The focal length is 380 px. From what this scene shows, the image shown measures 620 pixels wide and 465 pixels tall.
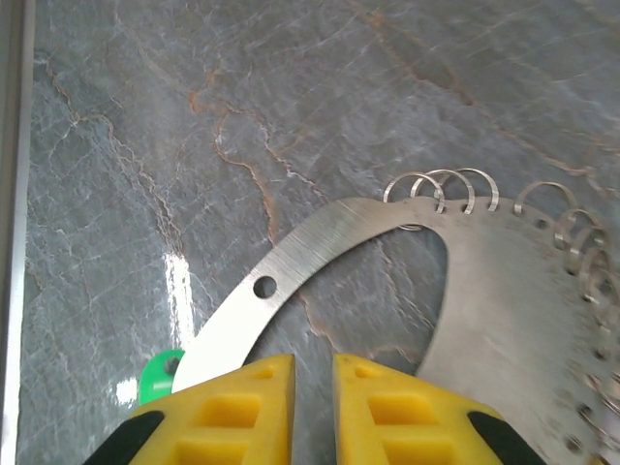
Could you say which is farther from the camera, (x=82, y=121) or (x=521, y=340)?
(x=82, y=121)

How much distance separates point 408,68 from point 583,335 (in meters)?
0.14

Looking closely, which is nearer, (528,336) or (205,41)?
(528,336)

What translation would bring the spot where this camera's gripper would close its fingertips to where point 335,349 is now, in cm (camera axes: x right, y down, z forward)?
(0.8, 0.9, 4.6)

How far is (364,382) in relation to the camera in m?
0.07

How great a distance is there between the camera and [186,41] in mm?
204

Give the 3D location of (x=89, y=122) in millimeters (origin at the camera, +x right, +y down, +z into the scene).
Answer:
(-114, -54, 190)

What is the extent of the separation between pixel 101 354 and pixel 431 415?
0.436 ft

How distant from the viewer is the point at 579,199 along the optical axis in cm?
15.0

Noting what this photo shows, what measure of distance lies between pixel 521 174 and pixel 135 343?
171 millimetres

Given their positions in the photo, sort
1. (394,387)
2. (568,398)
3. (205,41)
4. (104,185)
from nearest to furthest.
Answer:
(394,387)
(568,398)
(104,185)
(205,41)

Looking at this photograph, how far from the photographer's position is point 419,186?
159 mm

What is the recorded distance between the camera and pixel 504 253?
14.5cm

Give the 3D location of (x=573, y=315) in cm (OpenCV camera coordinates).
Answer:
(9.3, 3.1, 13.5)

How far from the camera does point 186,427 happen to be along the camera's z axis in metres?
0.06

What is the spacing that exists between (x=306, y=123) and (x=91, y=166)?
10.5cm

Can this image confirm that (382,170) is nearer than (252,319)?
No

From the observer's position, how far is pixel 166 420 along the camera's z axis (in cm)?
6.2

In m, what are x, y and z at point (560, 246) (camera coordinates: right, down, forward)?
(0.095, 0.007, 0.144)

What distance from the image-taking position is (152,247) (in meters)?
0.16

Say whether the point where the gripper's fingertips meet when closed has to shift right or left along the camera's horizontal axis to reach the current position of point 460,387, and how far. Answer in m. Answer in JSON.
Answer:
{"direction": "right", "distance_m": 0.050}

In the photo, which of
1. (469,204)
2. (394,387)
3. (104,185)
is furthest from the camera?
(104,185)

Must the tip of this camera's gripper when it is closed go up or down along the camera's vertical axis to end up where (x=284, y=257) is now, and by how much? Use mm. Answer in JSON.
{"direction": "up", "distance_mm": 24}

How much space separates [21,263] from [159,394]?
93 millimetres

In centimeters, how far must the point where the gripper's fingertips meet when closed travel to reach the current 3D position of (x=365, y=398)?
2.7

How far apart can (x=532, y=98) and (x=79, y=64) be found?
232 millimetres

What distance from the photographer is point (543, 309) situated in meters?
0.14
